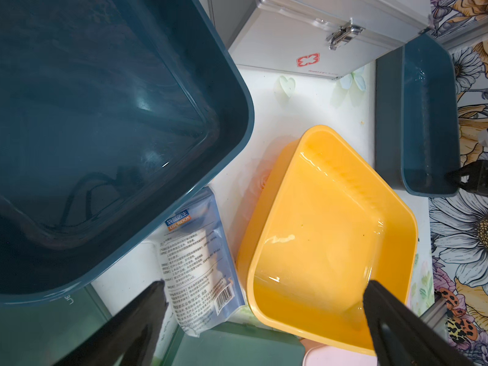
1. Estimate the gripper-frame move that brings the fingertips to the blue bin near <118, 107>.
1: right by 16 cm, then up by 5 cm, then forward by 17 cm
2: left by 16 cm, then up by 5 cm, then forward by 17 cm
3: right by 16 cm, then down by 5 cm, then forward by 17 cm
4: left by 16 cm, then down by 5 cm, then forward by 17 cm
2: left by 16 cm, then up by 5 cm, then forward by 17 cm
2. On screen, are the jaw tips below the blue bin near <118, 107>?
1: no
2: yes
2: yes
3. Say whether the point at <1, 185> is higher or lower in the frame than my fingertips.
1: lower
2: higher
2: higher
